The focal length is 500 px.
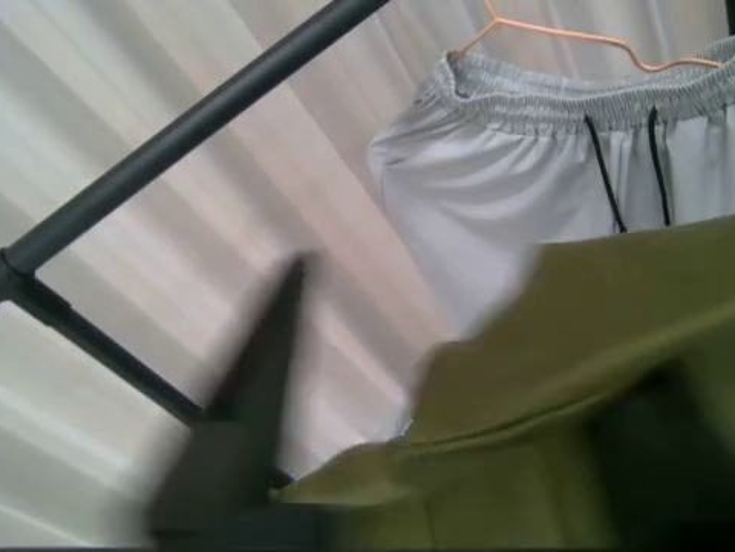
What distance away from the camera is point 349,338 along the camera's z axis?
1286mm

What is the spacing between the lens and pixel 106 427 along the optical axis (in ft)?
3.72

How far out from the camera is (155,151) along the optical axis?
15.49 inches

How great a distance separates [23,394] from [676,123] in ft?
4.00

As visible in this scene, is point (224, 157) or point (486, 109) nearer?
point (486, 109)

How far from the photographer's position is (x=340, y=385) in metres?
1.34

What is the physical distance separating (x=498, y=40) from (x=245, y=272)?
0.76 m

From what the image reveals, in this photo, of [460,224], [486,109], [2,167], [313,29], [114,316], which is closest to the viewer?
[313,29]

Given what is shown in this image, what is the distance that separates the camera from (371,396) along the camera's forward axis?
139.5cm

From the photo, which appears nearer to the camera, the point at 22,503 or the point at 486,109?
the point at 486,109

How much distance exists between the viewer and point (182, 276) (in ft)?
3.49

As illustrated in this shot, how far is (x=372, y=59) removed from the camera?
101.3 cm

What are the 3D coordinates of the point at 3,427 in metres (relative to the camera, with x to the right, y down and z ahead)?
(-0.764, 0.318, 1.049)

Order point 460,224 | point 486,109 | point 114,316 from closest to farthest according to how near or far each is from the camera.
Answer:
point 486,109, point 460,224, point 114,316

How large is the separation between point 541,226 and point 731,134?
0.20 meters

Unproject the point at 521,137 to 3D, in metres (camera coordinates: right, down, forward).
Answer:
(0.149, -0.133, 0.471)

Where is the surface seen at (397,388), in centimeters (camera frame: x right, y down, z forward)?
(8.7, 32.5, 141.4)

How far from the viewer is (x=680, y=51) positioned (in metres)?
1.28

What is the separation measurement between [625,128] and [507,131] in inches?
4.12

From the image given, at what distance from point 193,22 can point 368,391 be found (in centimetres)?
97.8

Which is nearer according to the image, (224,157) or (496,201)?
(496,201)

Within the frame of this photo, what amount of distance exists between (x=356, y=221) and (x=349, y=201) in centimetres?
5.2

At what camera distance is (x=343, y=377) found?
133.5 centimetres
